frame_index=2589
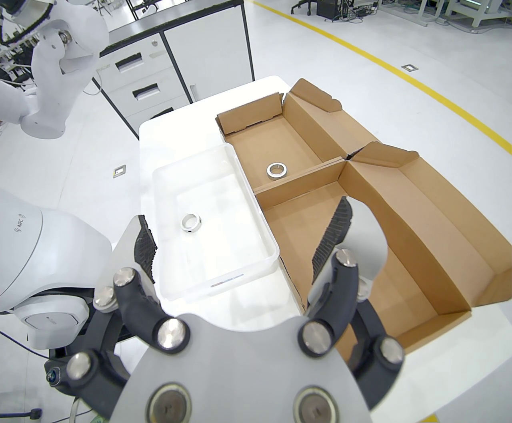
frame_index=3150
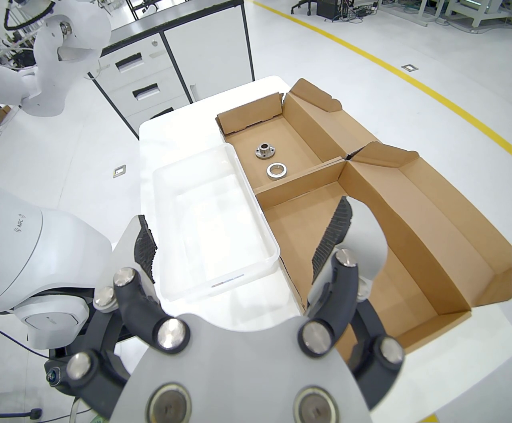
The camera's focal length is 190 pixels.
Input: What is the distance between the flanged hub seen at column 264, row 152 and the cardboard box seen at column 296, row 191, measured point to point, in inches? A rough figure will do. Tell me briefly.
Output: Close to 6 inches.
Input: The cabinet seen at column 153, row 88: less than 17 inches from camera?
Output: no
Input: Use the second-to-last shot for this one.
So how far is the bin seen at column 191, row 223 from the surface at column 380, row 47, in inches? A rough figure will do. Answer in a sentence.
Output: The distance is about 118 inches.
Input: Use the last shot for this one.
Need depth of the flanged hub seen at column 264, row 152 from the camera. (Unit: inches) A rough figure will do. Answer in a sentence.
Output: I'd estimate 21 inches.
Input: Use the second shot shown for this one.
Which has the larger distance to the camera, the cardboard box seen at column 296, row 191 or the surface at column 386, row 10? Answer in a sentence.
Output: It would be the surface at column 386, row 10.
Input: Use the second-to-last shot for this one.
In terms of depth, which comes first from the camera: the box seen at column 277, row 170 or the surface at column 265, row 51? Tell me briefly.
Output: The box seen at column 277, row 170, I think.
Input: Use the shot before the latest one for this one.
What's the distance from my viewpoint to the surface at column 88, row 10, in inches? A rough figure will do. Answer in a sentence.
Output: The surface at column 88, row 10 sits about 11 inches away.
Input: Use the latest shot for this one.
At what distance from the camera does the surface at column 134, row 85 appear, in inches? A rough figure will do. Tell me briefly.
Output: About 35 inches.
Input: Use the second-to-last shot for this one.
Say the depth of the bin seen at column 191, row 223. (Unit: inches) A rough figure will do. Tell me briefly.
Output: 18 inches.
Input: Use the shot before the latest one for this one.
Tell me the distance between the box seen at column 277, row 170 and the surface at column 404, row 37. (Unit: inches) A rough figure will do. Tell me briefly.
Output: About 123 inches apart.
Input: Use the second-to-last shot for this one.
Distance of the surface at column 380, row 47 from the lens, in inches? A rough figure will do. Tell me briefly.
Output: Maybe 82 inches.
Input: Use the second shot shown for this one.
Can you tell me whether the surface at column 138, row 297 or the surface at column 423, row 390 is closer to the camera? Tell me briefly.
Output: The surface at column 138, row 297.
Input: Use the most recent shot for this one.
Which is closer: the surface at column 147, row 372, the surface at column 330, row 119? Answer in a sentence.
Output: The surface at column 147, row 372 is in front.
